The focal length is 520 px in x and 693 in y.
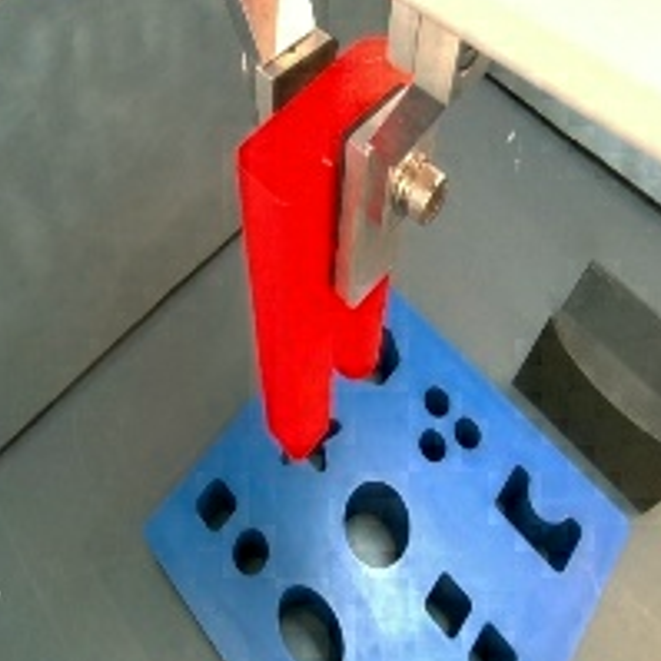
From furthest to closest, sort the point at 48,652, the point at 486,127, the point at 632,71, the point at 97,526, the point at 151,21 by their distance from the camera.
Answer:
1. the point at 486,127
2. the point at 151,21
3. the point at 97,526
4. the point at 48,652
5. the point at 632,71

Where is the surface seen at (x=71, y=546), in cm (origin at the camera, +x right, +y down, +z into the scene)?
(-18.9, 11.8, 36.3)

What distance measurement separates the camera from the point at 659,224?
53.6 centimetres

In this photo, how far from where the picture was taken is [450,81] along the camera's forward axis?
0.356 ft

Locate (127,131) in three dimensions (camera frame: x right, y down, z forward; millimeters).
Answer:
(-165, -121, 412)

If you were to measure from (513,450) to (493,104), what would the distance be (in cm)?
34.4

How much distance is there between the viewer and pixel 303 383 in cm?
17.0

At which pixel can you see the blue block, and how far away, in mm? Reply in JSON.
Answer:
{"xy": [377, 546], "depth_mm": 378}

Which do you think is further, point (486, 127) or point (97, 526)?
point (486, 127)

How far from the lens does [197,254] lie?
0.46 meters

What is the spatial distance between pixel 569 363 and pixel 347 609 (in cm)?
21.1

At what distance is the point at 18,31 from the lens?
13.82 inches

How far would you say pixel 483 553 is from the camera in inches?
13.21

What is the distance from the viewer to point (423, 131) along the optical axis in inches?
4.61

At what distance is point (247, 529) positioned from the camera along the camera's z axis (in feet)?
1.08

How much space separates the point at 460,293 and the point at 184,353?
0.25 m

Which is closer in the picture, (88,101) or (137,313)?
(88,101)

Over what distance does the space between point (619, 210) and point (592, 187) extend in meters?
0.03
